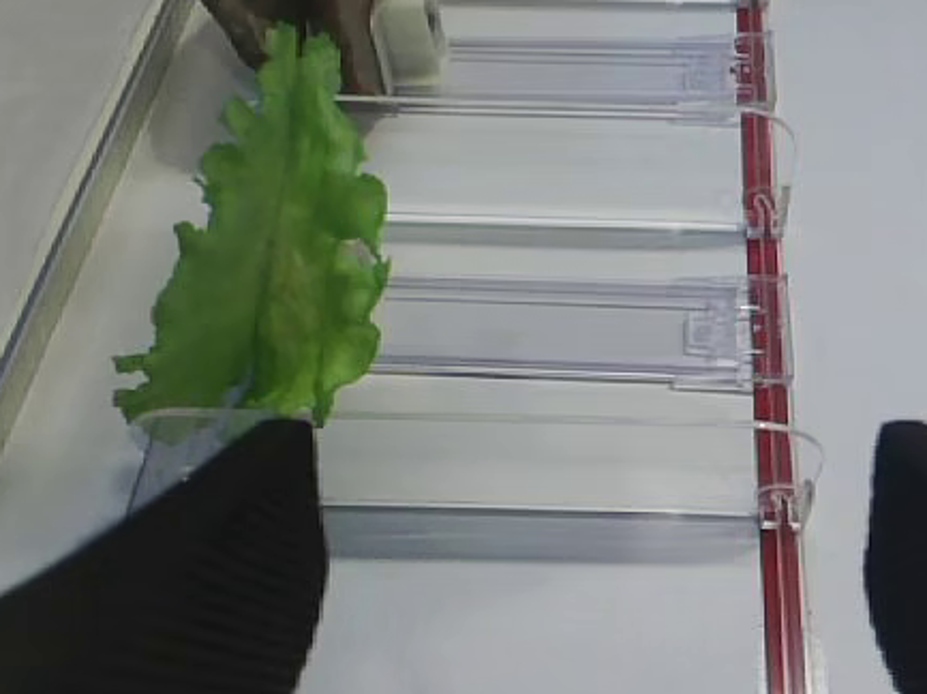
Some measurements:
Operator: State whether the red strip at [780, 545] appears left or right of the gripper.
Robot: Right.
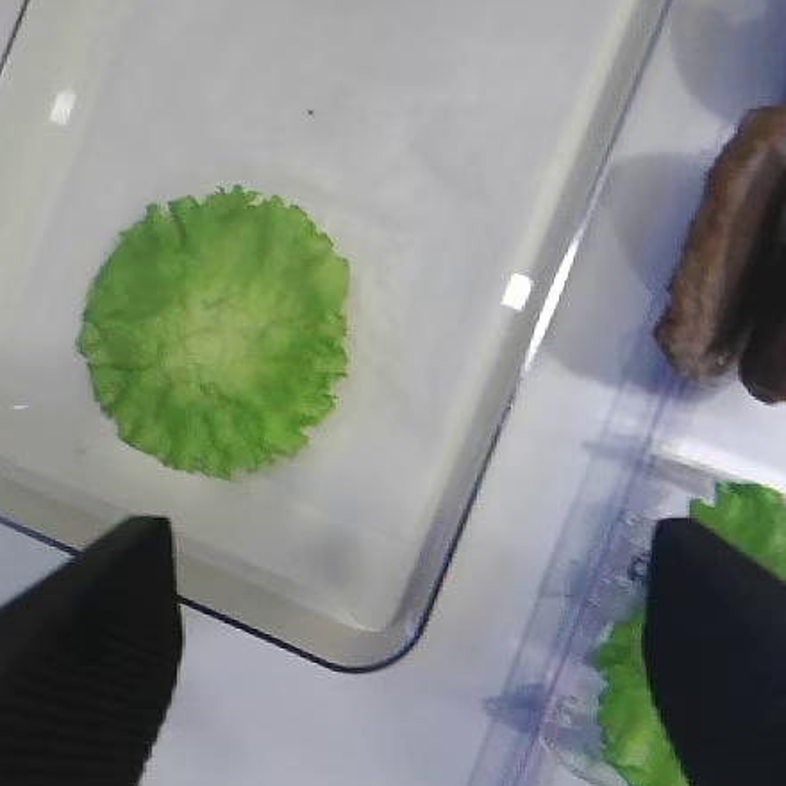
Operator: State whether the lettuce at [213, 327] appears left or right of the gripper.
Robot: Left.
